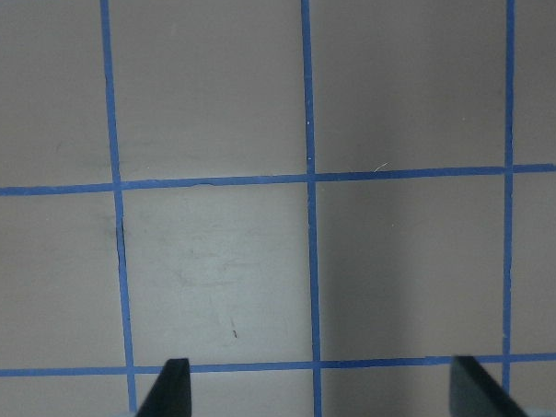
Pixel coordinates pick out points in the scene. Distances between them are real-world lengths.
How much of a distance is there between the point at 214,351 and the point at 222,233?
0.15 m

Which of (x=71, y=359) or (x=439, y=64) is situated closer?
(x=439, y=64)

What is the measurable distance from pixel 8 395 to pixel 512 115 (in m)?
0.73

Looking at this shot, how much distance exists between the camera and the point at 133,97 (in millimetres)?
526

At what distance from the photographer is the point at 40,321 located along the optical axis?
55.2 centimetres

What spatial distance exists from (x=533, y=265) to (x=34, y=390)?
66.0 centimetres

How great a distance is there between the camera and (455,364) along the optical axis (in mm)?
141

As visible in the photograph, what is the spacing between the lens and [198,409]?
1.814ft

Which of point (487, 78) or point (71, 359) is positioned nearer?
point (487, 78)

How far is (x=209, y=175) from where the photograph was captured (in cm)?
53.0

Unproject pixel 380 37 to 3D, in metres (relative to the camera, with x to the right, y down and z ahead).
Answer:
(0.123, -0.205, 0.509)

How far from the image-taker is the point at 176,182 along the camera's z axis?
53.2 centimetres

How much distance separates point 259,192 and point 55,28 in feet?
1.04

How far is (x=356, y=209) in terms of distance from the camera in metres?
0.53

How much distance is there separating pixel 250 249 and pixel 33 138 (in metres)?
0.30

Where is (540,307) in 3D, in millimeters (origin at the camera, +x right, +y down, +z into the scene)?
(330, 125, 526)

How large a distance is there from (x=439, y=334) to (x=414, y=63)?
33.6cm

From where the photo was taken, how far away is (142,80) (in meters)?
0.52

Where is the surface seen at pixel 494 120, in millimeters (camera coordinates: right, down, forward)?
(262, -107, 511)

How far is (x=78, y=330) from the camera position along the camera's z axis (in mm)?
551
